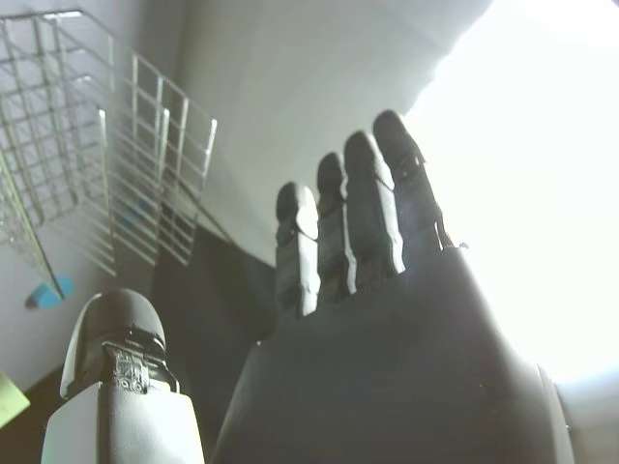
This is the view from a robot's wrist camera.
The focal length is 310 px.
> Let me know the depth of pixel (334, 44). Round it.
Around 32 centimetres
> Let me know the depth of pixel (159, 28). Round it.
Around 32 centimetres
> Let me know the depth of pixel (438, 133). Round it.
Around 34 centimetres
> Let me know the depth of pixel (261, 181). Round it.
Around 44 centimetres
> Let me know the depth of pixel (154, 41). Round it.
Around 33 centimetres
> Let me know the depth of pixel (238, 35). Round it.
Around 34 centimetres
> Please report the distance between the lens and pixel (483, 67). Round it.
Around 29 centimetres
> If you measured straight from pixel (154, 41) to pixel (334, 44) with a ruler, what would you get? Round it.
Around 19 centimetres
